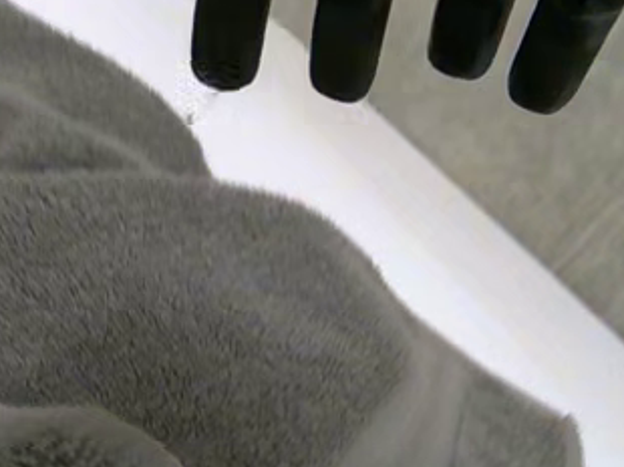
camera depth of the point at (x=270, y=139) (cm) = 58.0
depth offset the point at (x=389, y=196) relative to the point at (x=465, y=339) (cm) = 14.2
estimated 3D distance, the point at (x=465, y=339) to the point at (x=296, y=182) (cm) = 15.4
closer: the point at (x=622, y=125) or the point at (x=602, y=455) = point at (x=602, y=455)
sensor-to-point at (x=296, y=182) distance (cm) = 54.0
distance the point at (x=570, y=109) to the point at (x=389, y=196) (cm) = 16.8
